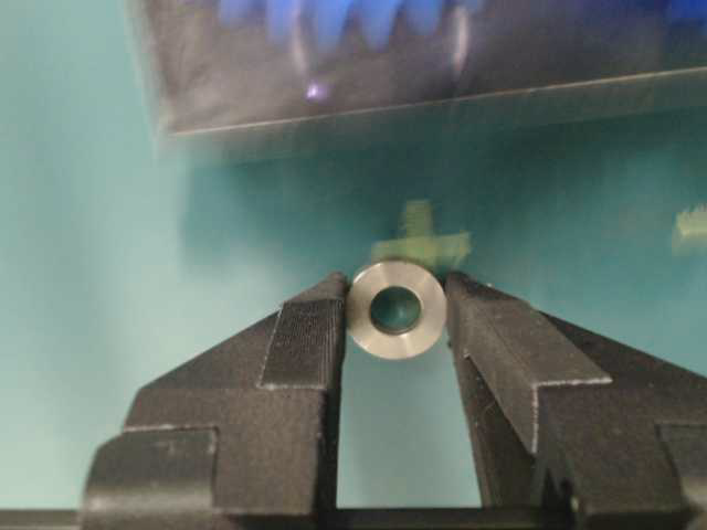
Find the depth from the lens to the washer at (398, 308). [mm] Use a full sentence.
The estimated depth of the washer at (398, 308) from the camera is 182 millimeters.

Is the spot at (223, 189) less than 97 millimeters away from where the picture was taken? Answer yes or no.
no

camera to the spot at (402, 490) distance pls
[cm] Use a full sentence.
Along the camera's viewing axis, the spot at (402, 490) is 19.9 centimeters out.

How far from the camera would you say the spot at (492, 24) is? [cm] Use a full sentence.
The spot at (492, 24) is at a depth of 13.4 centimeters.

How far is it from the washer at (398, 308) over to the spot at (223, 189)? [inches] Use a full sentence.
From the washer at (398, 308) to the spot at (223, 189) it is 2.1 inches.

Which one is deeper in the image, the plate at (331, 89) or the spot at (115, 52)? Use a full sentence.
Checking the spot at (115, 52) against the plate at (331, 89), the farther from the camera turns out to be the spot at (115, 52).

